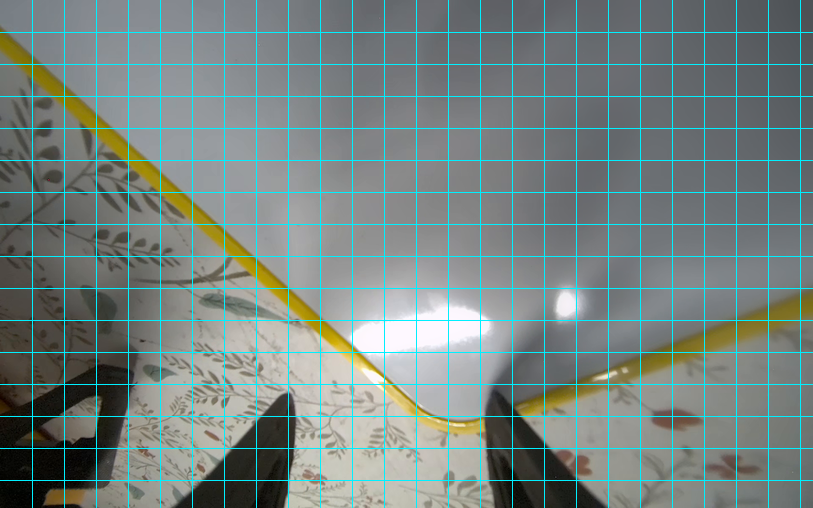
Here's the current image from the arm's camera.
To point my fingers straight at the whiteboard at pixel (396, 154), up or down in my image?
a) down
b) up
b) up

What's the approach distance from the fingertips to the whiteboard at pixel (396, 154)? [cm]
0.8 cm.

